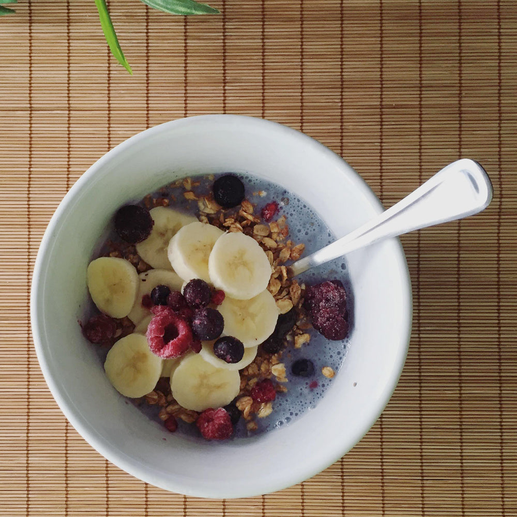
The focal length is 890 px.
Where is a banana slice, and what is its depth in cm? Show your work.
Position in the image: (203, 384)
Edge pixels: (170, 380), (240, 389)
Size in pixels = √((240 − 170)² + (389 − 380)²) = 71 px
Actual size ≈ 3.0 cm
Distance = focal length × actual size / size in pixels = 890 × 3.0 / 71 = 37.6 cm
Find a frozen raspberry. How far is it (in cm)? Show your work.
Position in the image: (168, 333)
Edge pixels: (157, 305), (177, 356)
Size in pixels = √((177 − 157)² + (356 − 305)²) = 55 px
Actual size ≈ 2.3 cm
Distance = focal length × actual size / size in pixels = 890 × 2.3 / 55 = 37.2 cm
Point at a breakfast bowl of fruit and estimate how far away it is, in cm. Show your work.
Position in the image: (219, 306)
Edge pixels: (137, 136), (302, 480)
Size in pixels = √((302 − 137)² + (480 − 136)²) = 382 px
Actual size ≈ 16.4 cm
Distance = focal length × actual size / size in pixels = 890 × 16.4 / 382 = 38.2 cm
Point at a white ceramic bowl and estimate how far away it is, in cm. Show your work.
Position in the image: (126, 420)
Edge pixels: (152, 127), (284, 487)
Size in pixels = √((284 − 152)² + (487 − 127)²) = 383 px
Actual size ≈ 15.5 cm
Distance = focal length × actual size / size in pixels = 890 × 15.5 / 383 = 36.0 cm
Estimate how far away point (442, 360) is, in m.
0.41
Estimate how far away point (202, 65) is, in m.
0.41
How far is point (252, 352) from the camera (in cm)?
38.9
